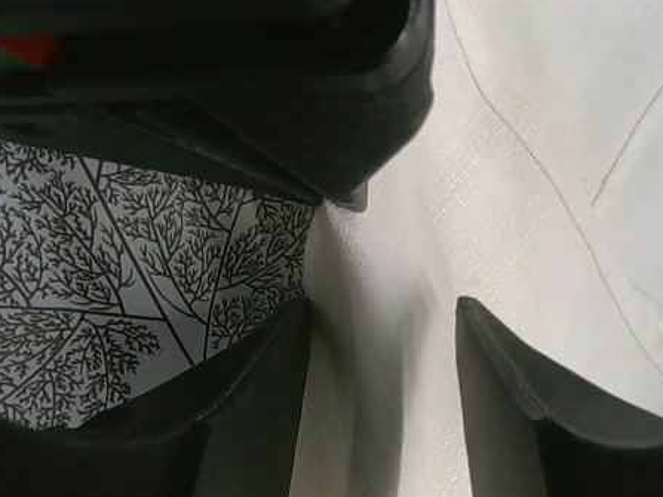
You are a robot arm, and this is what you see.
Seen from the camera, the napkin @ x=623, y=171 lies at a depth of 0.193m.
Seen from the camera, pixel x=257, y=160 lies at a depth of 0.084m.
Seen from the camera, pixel x=125, y=328 lies at a depth of 0.141m.
Seen from the camera, pixel x=491, y=353 lies at a depth of 0.102m.
Seen from the camera, pixel x=264, y=365 lies at a depth of 0.102m.
Seen from the camera, pixel x=362, y=414 lies at a depth of 0.158m.
Between pixel x=248, y=193 and pixel x=110, y=149, the one lying at greater depth is pixel x=248, y=193.
